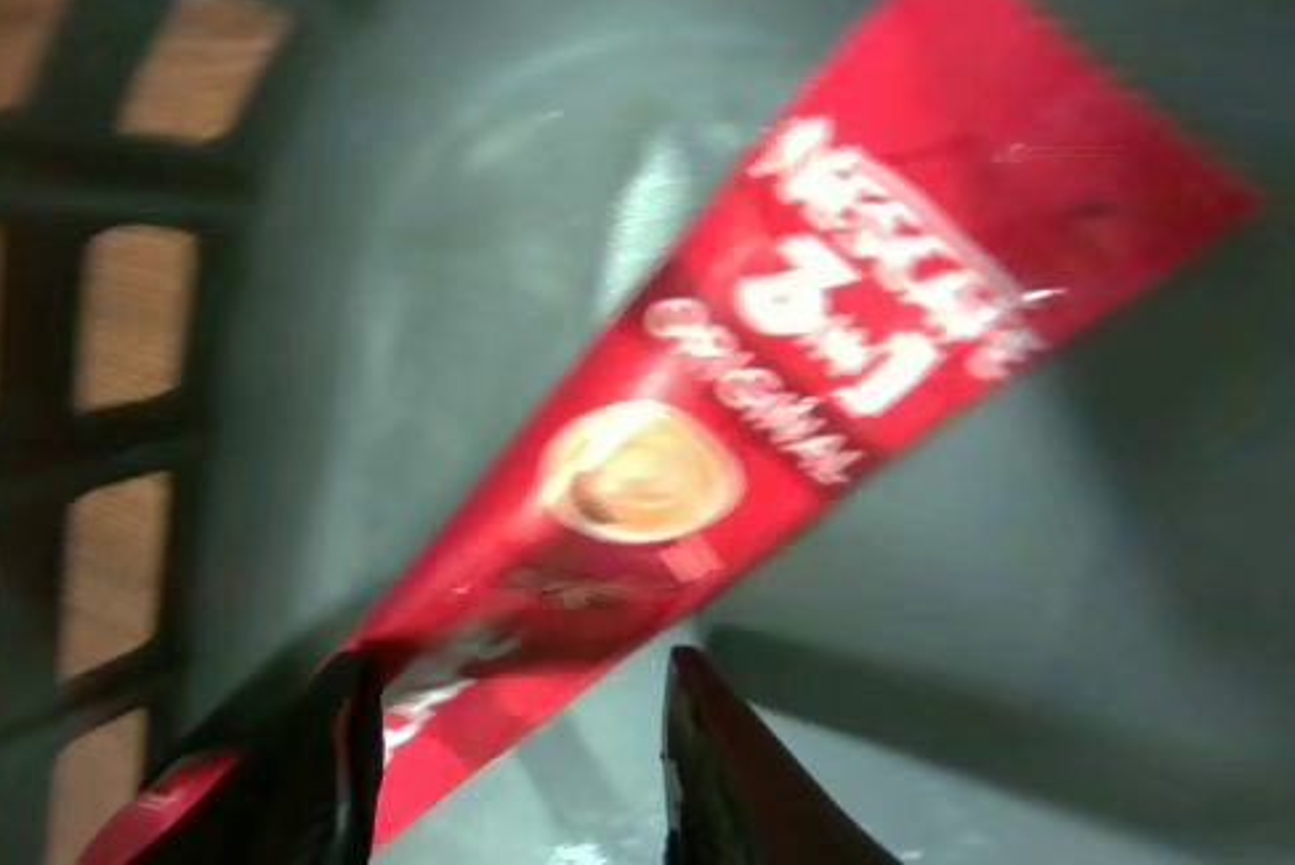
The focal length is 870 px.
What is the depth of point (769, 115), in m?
0.10
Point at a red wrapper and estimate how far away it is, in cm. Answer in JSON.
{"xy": [966, 195], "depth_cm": 8.8}
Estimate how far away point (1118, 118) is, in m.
0.09
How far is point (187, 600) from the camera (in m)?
0.13
